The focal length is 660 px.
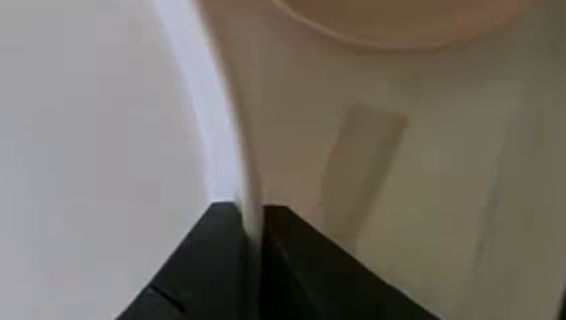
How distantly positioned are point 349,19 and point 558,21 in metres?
0.11

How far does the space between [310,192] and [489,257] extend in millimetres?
95

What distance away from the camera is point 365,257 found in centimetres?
32.4

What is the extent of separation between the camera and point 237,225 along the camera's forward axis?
3.79 inches

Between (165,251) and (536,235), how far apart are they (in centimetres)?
26.8

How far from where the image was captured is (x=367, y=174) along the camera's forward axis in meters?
0.32

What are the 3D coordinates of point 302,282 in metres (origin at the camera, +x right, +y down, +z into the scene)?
(0.002, 0.014, 0.079)

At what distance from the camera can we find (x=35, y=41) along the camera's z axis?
11.2cm

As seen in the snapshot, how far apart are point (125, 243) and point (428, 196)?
9.09 inches

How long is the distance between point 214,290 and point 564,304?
12.42 inches

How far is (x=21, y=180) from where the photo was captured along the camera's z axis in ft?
0.40

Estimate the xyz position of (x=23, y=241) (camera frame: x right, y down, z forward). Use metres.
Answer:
(-0.052, 0.016, 0.126)

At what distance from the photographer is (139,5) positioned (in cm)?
10.4

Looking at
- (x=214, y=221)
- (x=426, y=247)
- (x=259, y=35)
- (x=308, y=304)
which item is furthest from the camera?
(x=426, y=247)

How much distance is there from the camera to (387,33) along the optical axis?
0.31 m

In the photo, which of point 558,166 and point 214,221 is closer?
point 214,221

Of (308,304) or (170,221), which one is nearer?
(308,304)

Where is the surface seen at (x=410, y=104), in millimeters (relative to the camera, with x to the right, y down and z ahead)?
(59, -27, 324)

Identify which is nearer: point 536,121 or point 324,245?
point 324,245

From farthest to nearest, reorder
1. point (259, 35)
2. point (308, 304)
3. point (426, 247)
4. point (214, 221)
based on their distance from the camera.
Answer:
point (426, 247) > point (259, 35) > point (214, 221) > point (308, 304)

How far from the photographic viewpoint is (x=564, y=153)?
34.4cm

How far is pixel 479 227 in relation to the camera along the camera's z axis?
33.6 centimetres

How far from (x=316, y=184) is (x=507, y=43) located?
0.382 ft
